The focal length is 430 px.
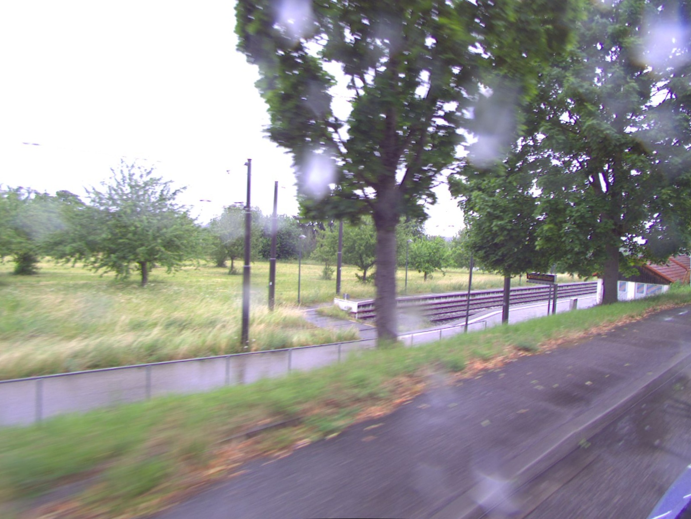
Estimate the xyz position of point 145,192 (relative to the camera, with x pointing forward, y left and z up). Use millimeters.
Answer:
(24798, 11415, 3702)

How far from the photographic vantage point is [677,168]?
9.00 metres

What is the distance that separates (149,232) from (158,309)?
5.08 metres

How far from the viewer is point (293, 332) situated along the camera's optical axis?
60.0 ft

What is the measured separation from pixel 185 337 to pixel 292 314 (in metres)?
7.59

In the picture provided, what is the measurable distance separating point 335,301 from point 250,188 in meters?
12.7

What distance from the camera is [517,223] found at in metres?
12.7

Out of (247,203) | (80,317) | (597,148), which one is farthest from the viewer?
(80,317)

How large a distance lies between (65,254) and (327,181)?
2395 cm

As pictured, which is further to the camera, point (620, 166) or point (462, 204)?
point (462, 204)

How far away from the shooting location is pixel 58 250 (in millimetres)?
23909

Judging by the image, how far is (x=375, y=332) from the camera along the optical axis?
21651mm

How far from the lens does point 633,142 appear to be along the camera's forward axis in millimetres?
9336

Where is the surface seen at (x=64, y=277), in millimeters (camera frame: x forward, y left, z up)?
(37930, 24338, -1452)

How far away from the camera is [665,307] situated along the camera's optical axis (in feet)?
32.9

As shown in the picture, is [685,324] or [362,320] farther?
[362,320]

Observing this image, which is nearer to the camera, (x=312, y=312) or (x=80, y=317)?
(x=80, y=317)

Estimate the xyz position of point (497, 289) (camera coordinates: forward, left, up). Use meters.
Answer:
(43.88, -15.74, -3.00)

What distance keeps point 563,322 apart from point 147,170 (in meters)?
26.4

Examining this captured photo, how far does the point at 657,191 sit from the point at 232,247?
44256 mm

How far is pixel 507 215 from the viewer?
12.7 metres

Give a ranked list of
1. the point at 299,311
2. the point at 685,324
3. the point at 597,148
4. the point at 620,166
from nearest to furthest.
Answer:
the point at 685,324 → the point at 597,148 → the point at 620,166 → the point at 299,311

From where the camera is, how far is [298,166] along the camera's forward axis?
20.6ft
